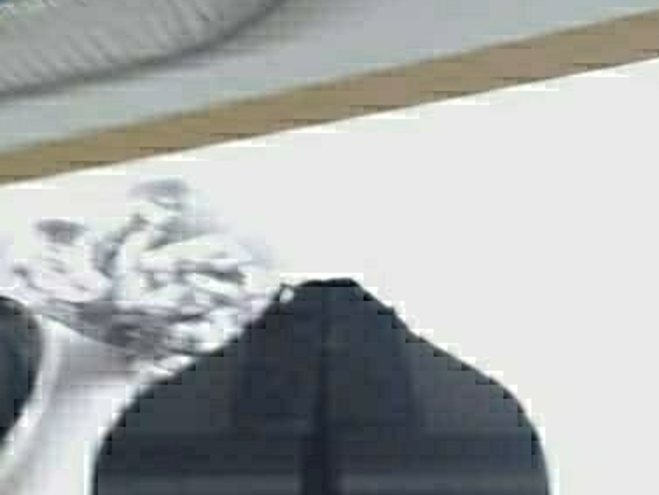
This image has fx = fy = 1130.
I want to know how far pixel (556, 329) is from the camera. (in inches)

27.2 inches

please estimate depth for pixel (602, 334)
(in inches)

26.6 inches

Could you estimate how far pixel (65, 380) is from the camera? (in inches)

32.4 inches

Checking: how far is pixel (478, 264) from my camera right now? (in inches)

30.0 inches

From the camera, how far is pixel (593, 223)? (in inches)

28.9 inches

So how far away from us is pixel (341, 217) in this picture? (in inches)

31.1 inches

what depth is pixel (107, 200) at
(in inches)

32.0 inches

